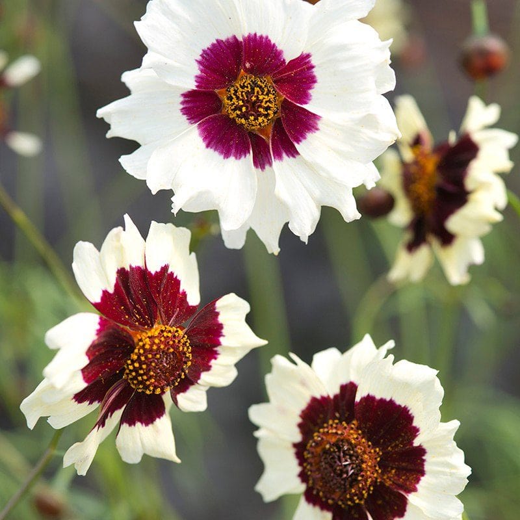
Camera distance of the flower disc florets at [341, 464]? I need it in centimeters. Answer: 16.3
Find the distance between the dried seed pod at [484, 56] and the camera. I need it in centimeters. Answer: 20.8
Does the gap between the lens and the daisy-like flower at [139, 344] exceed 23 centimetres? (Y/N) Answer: N.
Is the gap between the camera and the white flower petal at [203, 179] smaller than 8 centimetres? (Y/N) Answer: N.
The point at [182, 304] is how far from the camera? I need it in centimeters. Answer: 15.9
